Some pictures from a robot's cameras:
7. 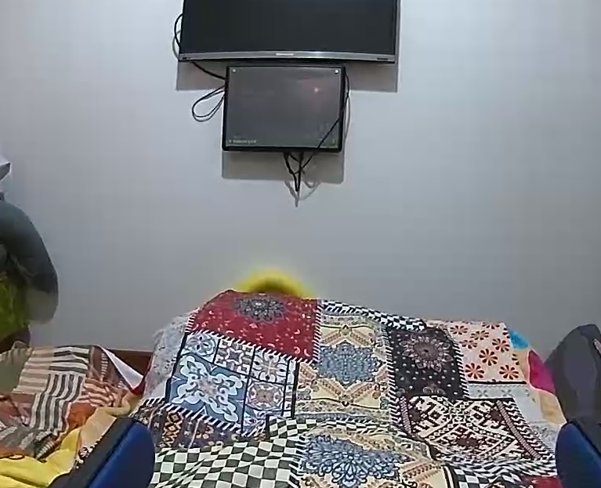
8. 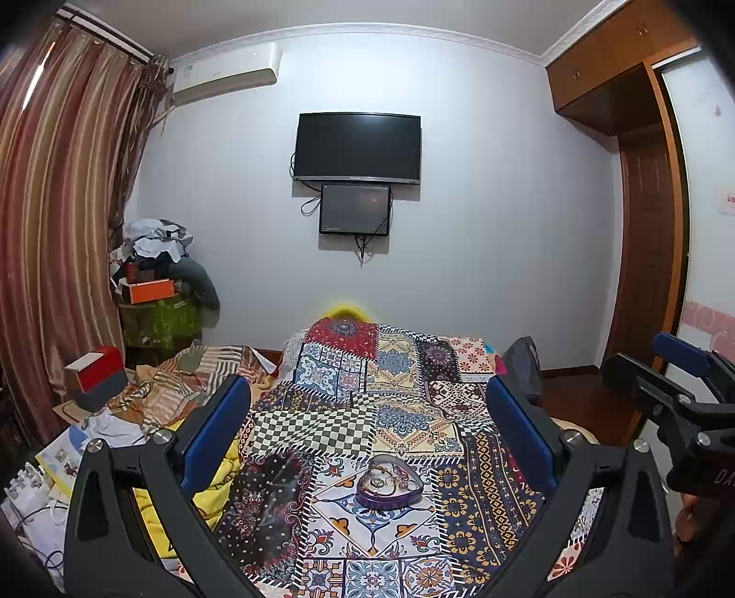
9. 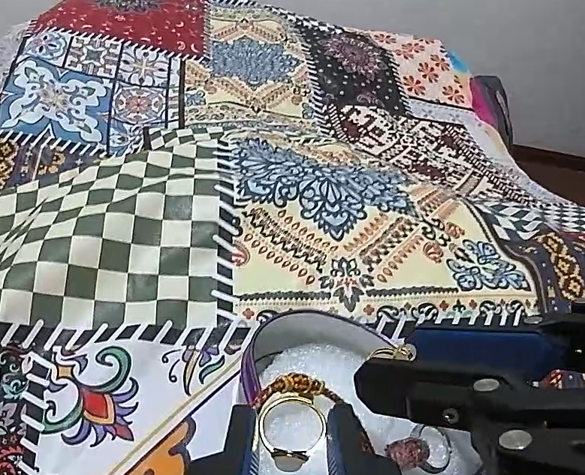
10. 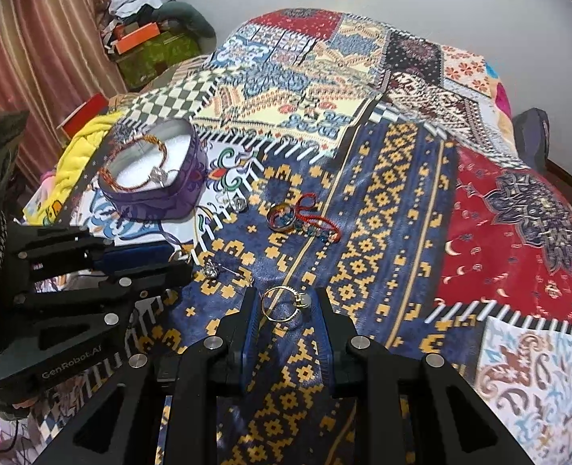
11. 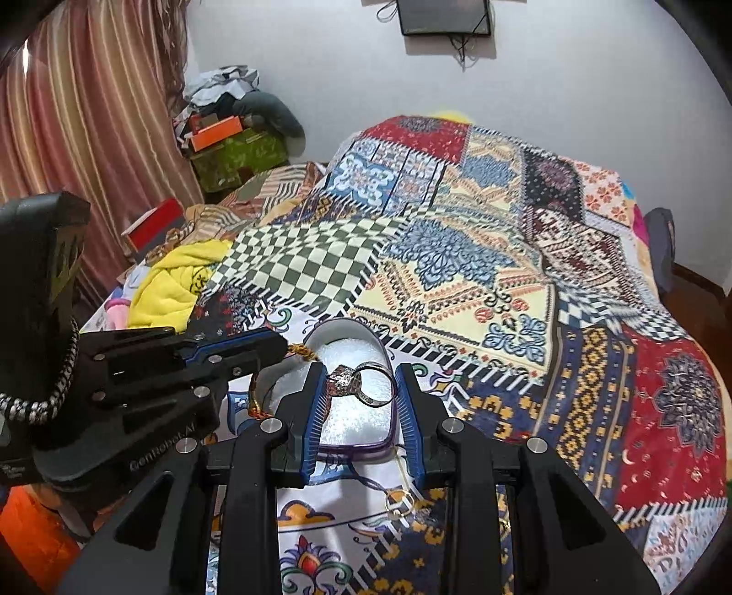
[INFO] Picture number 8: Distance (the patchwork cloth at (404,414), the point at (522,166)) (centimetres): 173.8
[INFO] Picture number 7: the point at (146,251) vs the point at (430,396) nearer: point at (430,396)
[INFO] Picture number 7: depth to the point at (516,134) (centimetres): 157.3
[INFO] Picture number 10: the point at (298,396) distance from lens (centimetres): 11.1
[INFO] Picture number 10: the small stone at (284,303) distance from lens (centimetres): 14.0
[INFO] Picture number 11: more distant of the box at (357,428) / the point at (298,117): point at (298,117)
